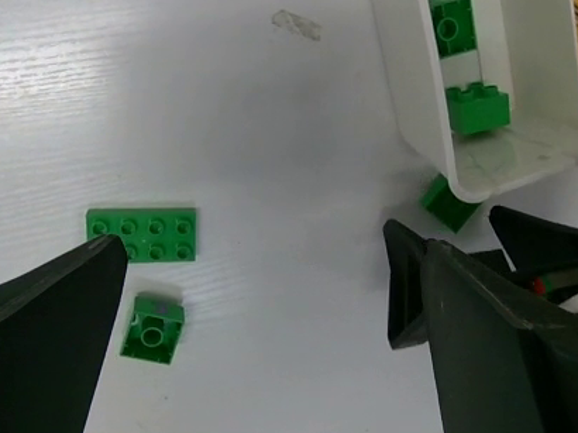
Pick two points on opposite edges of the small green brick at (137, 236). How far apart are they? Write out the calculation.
Physical size ~ 6.2 cm
Edges: (88, 236), (195, 236)
Apparent size = 195 - 88 = 107 px
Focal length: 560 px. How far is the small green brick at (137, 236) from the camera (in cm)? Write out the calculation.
Depth = focal length * physical size / apparent size = 560 * 6.2 / 107 = 32.4 cm
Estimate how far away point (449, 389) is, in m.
0.119
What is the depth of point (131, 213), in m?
0.326
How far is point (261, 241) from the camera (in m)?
0.356
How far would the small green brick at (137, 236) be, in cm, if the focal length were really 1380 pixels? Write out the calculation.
Depth = focal length * physical size / apparent size = 1380 * 6.2 / 107 = 80.0 cm
